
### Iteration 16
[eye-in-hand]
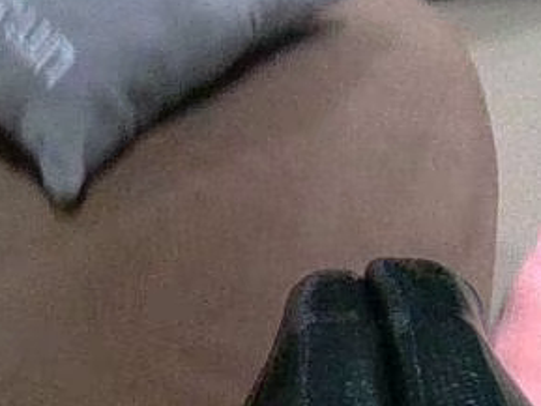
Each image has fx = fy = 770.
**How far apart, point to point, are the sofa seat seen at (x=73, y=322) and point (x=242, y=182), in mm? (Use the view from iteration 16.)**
128


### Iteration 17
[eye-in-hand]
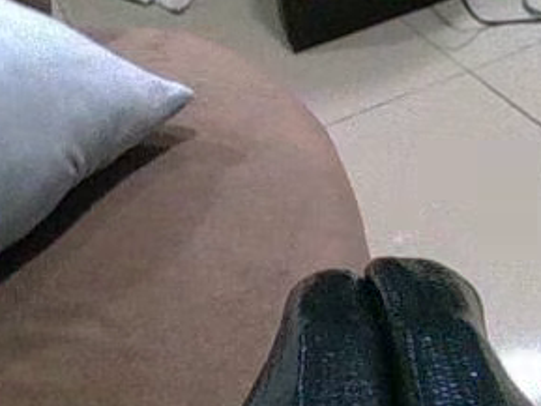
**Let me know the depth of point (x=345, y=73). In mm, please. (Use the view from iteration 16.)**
553

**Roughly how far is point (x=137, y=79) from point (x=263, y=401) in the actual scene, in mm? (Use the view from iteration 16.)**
428

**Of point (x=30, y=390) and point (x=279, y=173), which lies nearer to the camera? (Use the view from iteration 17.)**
point (x=30, y=390)

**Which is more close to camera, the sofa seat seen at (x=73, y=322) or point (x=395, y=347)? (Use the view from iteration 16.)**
point (x=395, y=347)

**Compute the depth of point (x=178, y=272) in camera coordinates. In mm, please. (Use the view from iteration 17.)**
450

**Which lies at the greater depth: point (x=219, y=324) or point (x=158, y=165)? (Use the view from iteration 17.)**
point (x=158, y=165)

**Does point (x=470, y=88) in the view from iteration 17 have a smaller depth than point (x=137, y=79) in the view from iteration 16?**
no

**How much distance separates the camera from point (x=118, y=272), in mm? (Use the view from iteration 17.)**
451

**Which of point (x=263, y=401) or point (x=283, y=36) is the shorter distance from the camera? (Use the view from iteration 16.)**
point (x=263, y=401)

